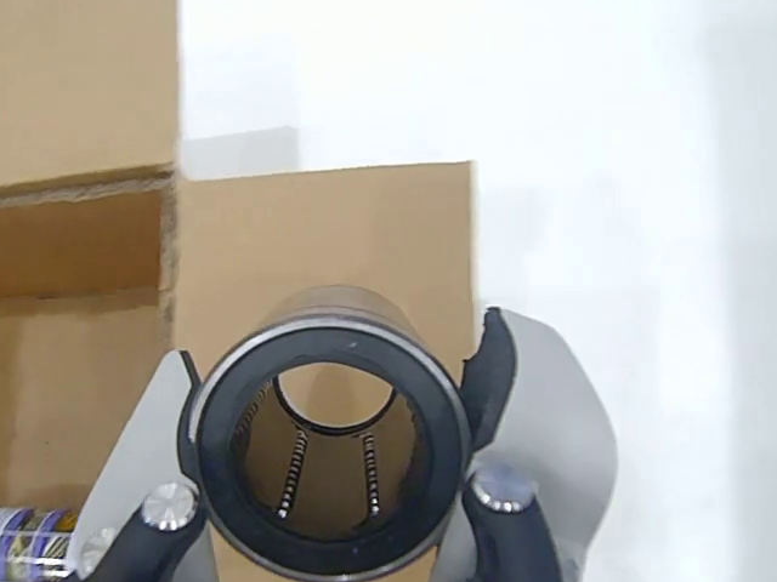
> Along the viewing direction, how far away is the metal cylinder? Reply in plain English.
Looks like 11.9cm.
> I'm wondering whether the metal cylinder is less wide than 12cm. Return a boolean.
True
